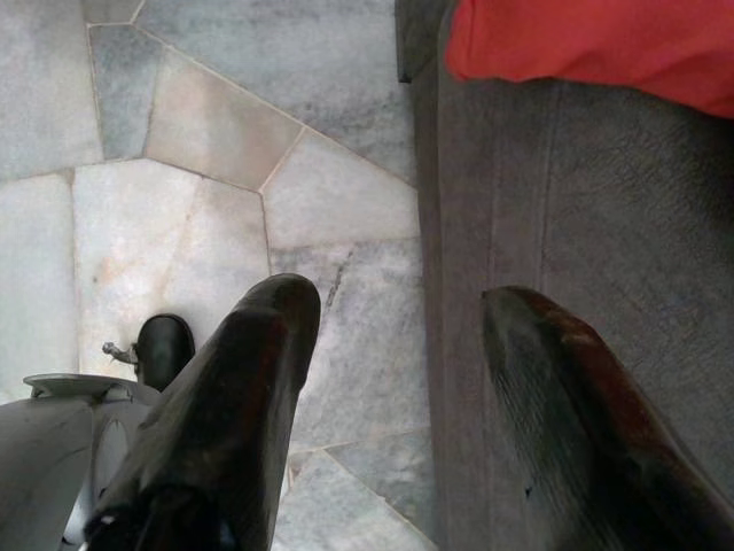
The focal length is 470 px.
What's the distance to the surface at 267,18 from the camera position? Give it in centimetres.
64.9 cm
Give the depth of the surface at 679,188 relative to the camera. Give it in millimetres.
254 mm
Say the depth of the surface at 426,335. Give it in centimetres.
71.5 cm
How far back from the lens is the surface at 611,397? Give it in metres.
0.063 m
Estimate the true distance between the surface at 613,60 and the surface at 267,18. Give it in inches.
22.5 in
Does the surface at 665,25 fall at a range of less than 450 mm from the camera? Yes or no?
Yes
